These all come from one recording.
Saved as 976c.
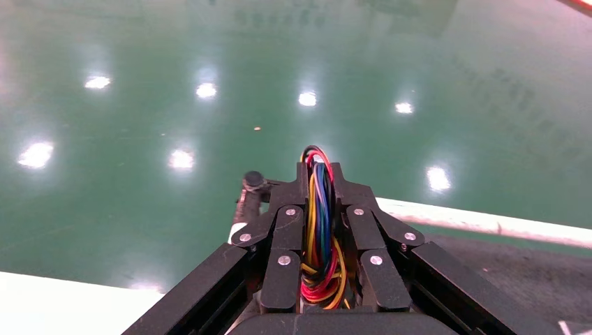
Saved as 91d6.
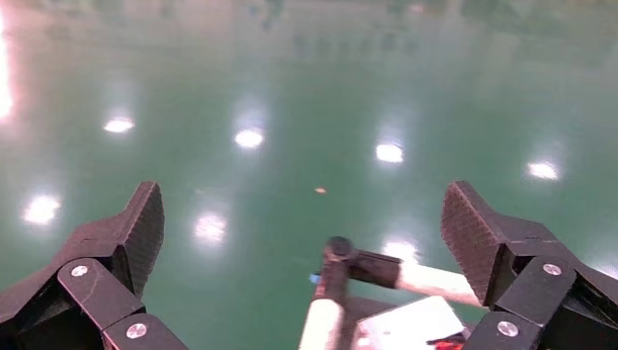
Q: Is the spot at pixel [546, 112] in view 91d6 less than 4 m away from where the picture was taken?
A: Yes
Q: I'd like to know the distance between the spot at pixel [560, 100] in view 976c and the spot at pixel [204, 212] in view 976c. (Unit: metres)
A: 3.6
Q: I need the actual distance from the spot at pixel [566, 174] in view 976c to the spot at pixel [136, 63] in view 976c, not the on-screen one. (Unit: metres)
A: 3.2
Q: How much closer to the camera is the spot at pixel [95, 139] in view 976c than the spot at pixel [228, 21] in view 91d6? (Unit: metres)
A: 2.1
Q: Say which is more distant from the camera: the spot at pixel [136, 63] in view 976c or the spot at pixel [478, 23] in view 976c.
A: spot at pixel [478, 23] in view 976c
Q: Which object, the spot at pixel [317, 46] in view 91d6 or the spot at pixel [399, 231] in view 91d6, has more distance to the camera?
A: spot at pixel [317, 46] in view 91d6
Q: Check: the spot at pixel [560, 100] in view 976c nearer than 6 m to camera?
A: Yes
